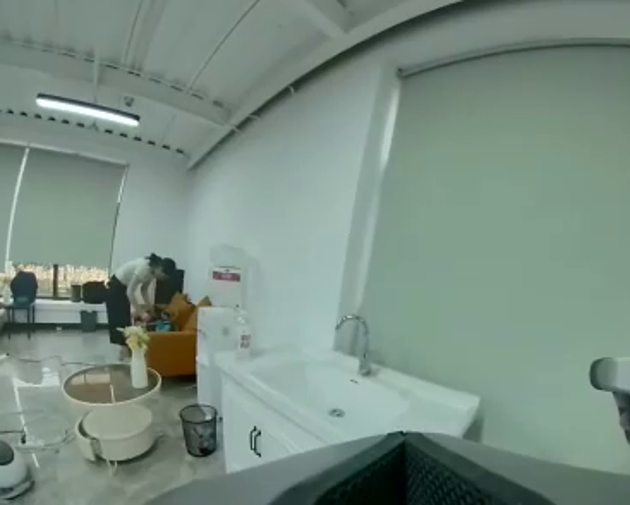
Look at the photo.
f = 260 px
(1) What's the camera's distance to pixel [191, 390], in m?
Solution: Its depth is about 2.3 meters.
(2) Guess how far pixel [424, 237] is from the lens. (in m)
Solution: 1.2 meters, roughly.
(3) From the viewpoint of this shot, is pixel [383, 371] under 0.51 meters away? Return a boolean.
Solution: false
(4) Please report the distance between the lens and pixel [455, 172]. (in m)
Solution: About 1.2 meters from the camera.
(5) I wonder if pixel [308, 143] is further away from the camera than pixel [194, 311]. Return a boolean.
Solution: false
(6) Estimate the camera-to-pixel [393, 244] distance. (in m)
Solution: Depth: 1.3 meters.
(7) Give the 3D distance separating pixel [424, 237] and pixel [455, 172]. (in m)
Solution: Around 0.4 meters.
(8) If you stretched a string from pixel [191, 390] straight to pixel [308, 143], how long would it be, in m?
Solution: I get 2.4 meters.
